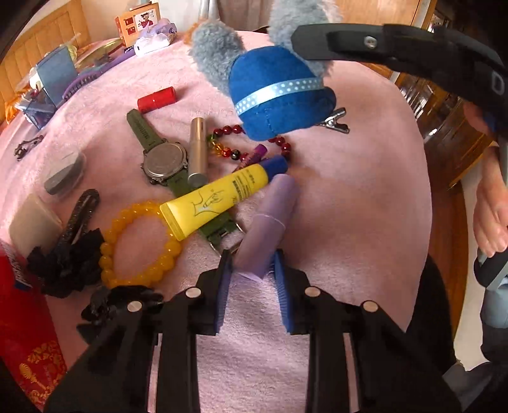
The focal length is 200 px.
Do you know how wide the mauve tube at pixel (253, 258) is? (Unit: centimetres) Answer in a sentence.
It measures about 2.2 cm.
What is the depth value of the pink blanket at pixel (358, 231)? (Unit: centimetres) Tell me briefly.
Maybe 13.6 cm.
